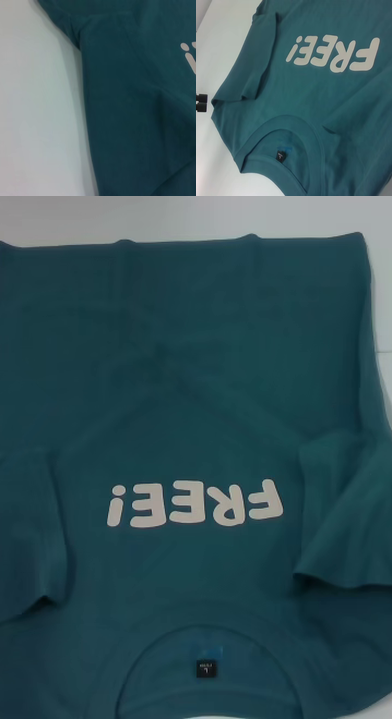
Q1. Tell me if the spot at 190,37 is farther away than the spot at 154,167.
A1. yes

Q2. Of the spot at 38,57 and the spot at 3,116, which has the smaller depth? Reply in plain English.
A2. In the comparison between the spot at 38,57 and the spot at 3,116, the closer to the camera is the spot at 3,116.

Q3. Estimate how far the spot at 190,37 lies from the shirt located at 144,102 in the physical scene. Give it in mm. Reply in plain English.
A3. As the crow flies, the shirt located at 144,102 to the spot at 190,37 is 150 mm.

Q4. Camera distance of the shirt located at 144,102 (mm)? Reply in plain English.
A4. The shirt located at 144,102 has a depth from the camera of 259 mm.

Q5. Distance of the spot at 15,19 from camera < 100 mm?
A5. no

